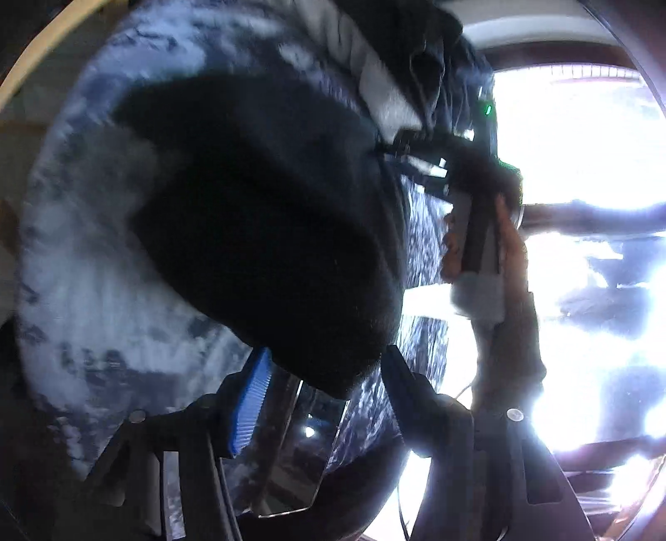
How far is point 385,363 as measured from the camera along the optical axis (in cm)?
9.6

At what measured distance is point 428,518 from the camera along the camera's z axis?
38 millimetres

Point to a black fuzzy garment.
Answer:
(267, 233)

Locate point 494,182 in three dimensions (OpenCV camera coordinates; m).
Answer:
(0.127, -0.082, 0.187)

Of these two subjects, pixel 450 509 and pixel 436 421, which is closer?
pixel 450 509

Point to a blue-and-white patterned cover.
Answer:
(83, 291)

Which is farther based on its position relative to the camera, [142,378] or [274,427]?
[274,427]

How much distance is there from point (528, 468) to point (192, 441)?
8.3 cm

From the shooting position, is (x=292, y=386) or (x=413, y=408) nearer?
(x=413, y=408)

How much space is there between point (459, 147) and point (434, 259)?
0.282 metres

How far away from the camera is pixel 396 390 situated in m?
0.083

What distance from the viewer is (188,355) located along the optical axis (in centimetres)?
13.7

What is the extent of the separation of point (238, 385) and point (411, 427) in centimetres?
5.3

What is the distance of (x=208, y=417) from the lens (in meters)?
0.067

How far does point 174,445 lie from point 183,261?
0.292 feet

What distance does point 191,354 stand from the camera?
0.139 metres

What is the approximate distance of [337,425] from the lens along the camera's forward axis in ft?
0.743

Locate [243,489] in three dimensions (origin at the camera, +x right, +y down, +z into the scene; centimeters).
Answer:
(-6.4, 14.7, 16.3)

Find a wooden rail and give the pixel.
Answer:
(42, 54)

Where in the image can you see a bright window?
[583,208]

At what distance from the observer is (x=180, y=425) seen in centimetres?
6.3
